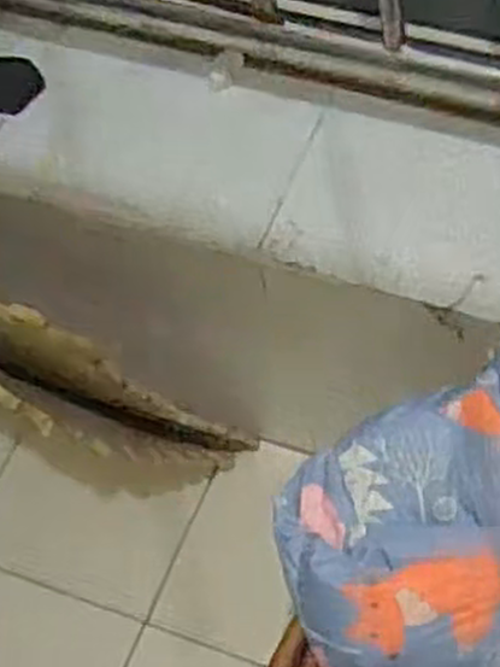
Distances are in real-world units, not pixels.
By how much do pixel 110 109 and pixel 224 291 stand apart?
29.4 centimetres

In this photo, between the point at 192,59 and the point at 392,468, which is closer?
the point at 392,468

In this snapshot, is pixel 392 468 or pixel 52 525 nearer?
pixel 392 468

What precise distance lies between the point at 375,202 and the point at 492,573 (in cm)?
55.2

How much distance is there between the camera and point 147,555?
1.30 metres

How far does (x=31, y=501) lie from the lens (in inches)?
52.86

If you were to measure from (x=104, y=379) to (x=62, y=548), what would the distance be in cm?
47.3

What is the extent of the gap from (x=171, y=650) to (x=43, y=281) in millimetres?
496

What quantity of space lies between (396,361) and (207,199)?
0.42 meters

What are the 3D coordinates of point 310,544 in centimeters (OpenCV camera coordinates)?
(2.9, 10.4, 47.1)

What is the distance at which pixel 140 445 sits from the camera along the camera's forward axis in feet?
3.55

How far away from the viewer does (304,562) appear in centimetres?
47.1

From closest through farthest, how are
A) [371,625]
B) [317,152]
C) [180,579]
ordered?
[371,625]
[317,152]
[180,579]

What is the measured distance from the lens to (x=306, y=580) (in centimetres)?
47.0

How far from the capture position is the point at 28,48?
1115mm

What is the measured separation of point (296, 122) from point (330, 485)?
603 mm

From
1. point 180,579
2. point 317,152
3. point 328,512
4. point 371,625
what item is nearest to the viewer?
point 371,625

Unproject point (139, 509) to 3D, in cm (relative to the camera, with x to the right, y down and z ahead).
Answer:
(-15.0, 24.0, 131.9)

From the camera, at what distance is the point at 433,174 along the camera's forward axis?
0.95 m

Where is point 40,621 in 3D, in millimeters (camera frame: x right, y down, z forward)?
(-278, 383, 1284)

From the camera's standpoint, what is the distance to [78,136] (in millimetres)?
1053

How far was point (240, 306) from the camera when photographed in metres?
1.28

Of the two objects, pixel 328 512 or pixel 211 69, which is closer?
pixel 328 512
